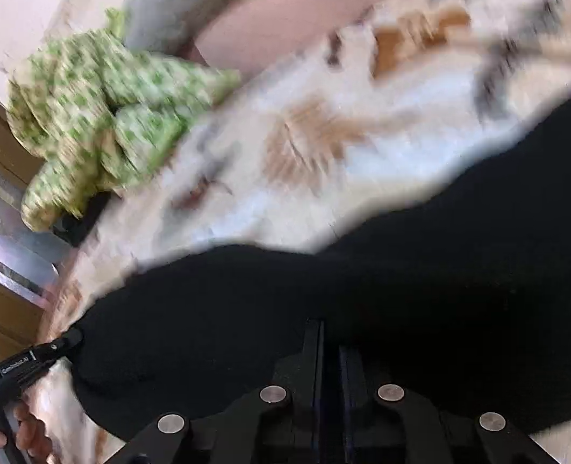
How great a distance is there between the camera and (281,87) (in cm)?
41.2

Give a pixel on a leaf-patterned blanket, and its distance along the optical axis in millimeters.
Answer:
(372, 153), 215 millimeters

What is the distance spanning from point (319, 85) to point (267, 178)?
5.24 inches

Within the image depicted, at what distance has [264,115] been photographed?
0.39 metres

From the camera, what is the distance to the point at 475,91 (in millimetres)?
195

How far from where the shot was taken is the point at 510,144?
15.2 centimetres

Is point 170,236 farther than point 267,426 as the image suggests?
Yes

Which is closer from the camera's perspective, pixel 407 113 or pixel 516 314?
pixel 516 314

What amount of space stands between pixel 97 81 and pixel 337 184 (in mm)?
584

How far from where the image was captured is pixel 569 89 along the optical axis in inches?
5.35

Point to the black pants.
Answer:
[454,281]

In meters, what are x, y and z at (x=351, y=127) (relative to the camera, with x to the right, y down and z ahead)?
(0.053, -0.086, 0.259)

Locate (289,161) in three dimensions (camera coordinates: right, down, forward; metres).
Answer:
(0.003, -0.064, 0.296)

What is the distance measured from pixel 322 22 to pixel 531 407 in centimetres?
57.1

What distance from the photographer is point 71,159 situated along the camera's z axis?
0.53m

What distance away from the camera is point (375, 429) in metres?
0.07

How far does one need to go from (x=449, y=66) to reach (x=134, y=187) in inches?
22.67

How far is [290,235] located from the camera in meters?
0.24

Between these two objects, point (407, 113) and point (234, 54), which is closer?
point (407, 113)
